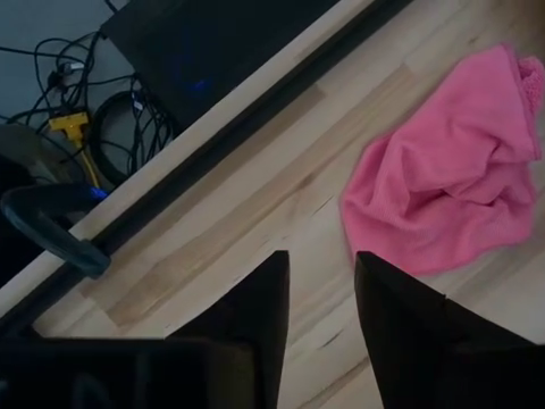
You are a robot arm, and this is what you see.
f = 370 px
1. How much distance separates the camera from the spot at pixel [203, 31]? Answer in a sentence.
From the look of it, the spot at pixel [203, 31] is 26.0 inches from the camera.
2. Can you estimate how far the spot at pixel [203, 31] is from the spot at pixel [529, 85]? Answer in a sentence.
As the crow flies, the spot at pixel [529, 85] to the spot at pixel [203, 31] is 21.1 inches.
3. In terms of distance from the camera, does the spot at pixel [133, 135] exceed the spot at pixel [26, 323]? (yes/no)
yes
4. How far into the scene is the spot at pixel [117, 183], counting from the camera? Answer in a sentence.
In this image, the depth of the spot at pixel [117, 183] is roughly 44.1 inches.
5. I'm wondering how far the spot at pixel [133, 135] is from the spot at pixel [26, 323]. Answer in a sentence.
Taking depth into account, the spot at pixel [26, 323] and the spot at pixel [133, 135] are 33.2 inches apart.
6. The spot at pixel [529, 85]: more than 7.4 inches from the lens or not? (yes/no)
yes
7. Compute the depth of the spot at pixel [118, 199] in camera coordinates. Answer in a sentence.
The spot at pixel [118, 199] appears at a camera distance of 13.2 inches.
